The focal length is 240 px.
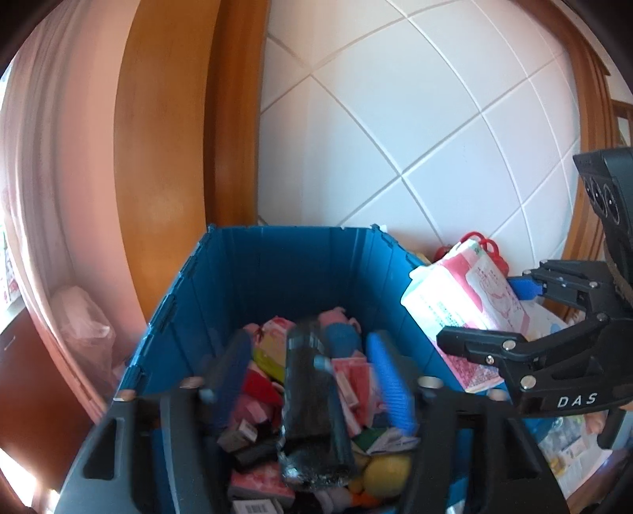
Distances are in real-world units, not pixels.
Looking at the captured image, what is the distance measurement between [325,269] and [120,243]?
813 millimetres

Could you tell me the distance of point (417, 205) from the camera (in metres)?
0.719

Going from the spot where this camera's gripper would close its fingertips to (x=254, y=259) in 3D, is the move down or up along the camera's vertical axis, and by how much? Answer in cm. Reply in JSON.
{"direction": "up", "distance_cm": 5.9}

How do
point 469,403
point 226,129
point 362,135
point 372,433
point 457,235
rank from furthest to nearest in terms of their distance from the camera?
point 457,235
point 362,135
point 226,129
point 372,433
point 469,403

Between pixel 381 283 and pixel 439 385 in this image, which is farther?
pixel 381 283

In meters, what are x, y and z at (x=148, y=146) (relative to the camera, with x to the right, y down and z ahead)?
(-0.421, -0.319, 0.464)

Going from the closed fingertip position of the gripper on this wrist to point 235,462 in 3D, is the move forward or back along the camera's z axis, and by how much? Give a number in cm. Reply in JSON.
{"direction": "forward", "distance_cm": 11.0}

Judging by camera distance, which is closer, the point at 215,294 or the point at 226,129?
the point at 215,294

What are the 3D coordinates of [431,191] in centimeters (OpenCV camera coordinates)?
(39.2, -25.7, 69.7)

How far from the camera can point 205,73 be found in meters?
0.393

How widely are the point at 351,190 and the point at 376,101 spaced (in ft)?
0.968

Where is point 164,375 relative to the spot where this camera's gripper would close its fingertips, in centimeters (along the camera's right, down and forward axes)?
(-14.6, 7.1, 6.4)

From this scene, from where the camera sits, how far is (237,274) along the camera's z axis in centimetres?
57.9

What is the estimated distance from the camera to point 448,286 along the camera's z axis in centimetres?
11.7

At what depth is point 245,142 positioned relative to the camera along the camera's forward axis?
0.528m

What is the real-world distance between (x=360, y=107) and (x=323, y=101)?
11.0 cm

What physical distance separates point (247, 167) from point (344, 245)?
1.036 ft

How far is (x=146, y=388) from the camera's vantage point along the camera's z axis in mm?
155

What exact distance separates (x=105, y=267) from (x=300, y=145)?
0.960 m

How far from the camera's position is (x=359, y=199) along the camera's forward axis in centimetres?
71.0

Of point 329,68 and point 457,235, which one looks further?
point 457,235

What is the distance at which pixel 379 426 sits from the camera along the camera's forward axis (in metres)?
0.320

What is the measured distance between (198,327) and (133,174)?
49.7 centimetres

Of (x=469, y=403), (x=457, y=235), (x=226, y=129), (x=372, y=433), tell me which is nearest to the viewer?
(x=469, y=403)

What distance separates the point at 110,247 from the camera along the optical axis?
76.2cm

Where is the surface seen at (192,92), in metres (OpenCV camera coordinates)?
(-0.283, -0.424, 0.414)

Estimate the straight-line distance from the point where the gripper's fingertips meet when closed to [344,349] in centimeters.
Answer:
38.6
